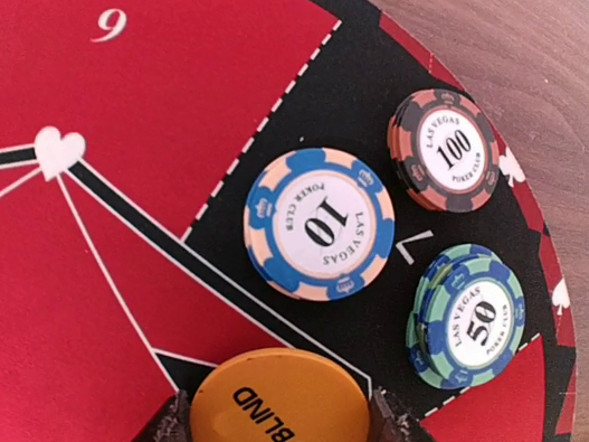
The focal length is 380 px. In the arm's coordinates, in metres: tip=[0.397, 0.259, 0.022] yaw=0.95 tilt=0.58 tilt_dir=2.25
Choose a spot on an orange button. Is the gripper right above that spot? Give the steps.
Orange button: at (278, 414)
Where the gripper would land: (282, 413)
Error right in the picture ≈ -0.001 m
Error up in the picture ≈ 0.001 m
Picture right, in the arm's axes = (cos(yaw), sin(yaw)) = (cos(0.95), sin(0.95)) = (0.582, 0.813)
Picture up, in the arm's axes = (-sin(yaw), cos(yaw)) = (-0.813, 0.582)
Move = error right * picture right + error up * picture up = -0.001 * (0.582, 0.813) + 0.001 * (-0.813, 0.582) = (-0.001, 0.000) m
New position = tip + move = (0.397, 0.259) + (-0.001, 0.000) = (0.396, 0.259) m
Distance to move = sqrt((-0.001)^2 + 0.000^2) = 0.001 m
Lined up (within 0.02 m)? 0.001 < 0.02, so yes
